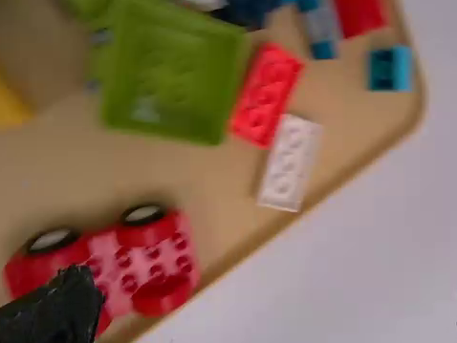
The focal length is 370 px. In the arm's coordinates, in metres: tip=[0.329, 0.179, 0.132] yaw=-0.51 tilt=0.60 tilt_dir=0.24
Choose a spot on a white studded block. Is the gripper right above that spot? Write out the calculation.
White studded block: pixel (297, 136)
Spot straight below the gripper: (163, 193)
Error right in the picture ≈ 0.090 m
Error up in the picture ≈ 0.036 m
Picture right, in the arm's axes = (cos(yaw), sin(yaw)) = (cos(-0.51), sin(-0.51)) = (0.873, -0.488)
Picture up, in the arm's axes = (-sin(yaw), cos(yaw)) = (0.488, 0.873)
Move = error right × picture right + error up × picture up = 0.090 × (0.873, -0.488) + 0.036 × (0.488, 0.873) = (0.096, -0.012) m
Target = tip + move = (0.329, 0.179) + (0.096, -0.012) = (0.425, 0.167) m
Length of the move = √(0.096² + (-0.012)²) = 0.097 m
Lined up (within 0.02 m)? 0.097 ≥ 0.02, so no
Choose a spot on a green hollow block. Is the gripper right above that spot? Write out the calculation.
Green hollow block: pixel (172, 66)
Spot straight below the gripper: (163, 193)
Error right in the picture ≈ 0.000 m
Error up in the picture ≈ 0.076 m
Picture right, in the arm's axes = (cos(yaw), sin(yaw)) = (cos(-0.51), sin(-0.51)) = (0.873, -0.488)
Picture up, in the arm's axes = (-sin(yaw), cos(yaw)) = (0.488, 0.873)
Move = error right × picture right + error up × picture up = 0.000 × (0.873, -0.488) + 0.076 × (0.488, 0.873) = (0.037, 0.066) m
Target = tip + move = (0.329, 0.179) + (0.037, 0.066) = (0.366, 0.245) m
Length of the move = √(0.037² + 0.066²) = 0.076 m
Lined up (within 0.02 m)? 0.076 ≥ 0.02, so no
